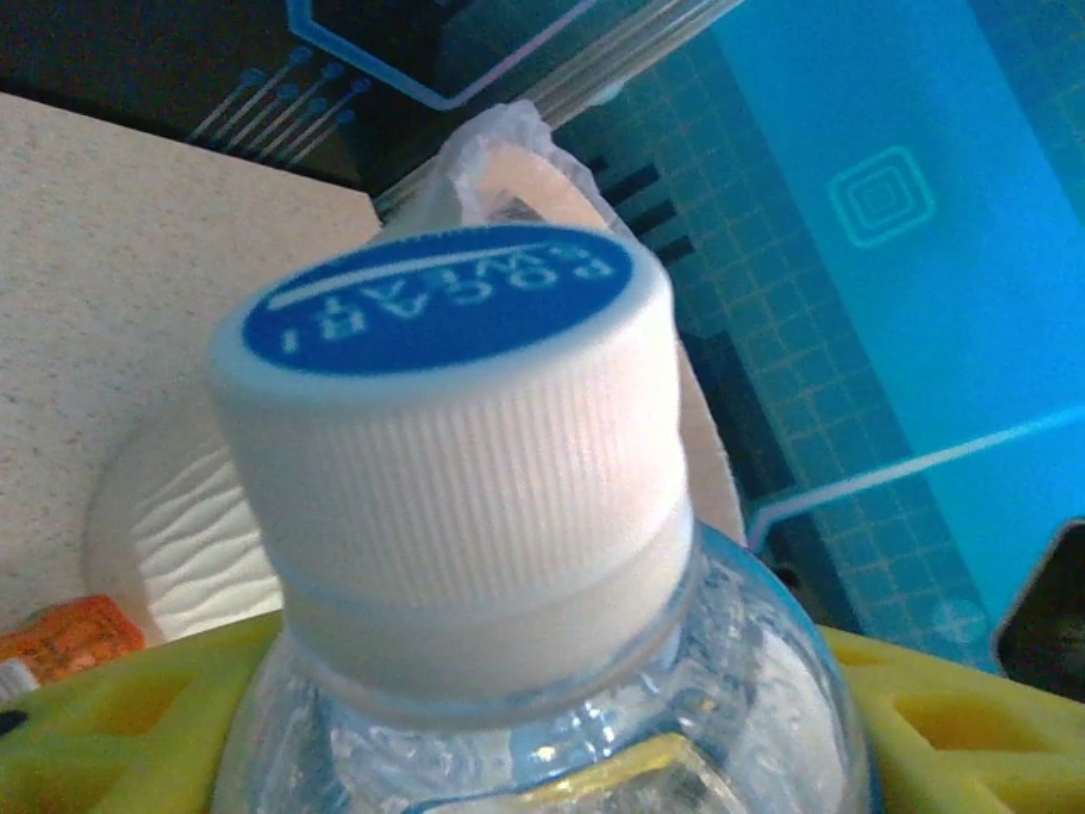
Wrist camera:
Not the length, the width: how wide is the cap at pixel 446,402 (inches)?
Edge to edge, the cap at pixel 446,402 spans 1.5 in.

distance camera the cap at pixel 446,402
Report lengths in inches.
In this image, the depth of the cap at pixel 446,402 is roughly 1.8 in.

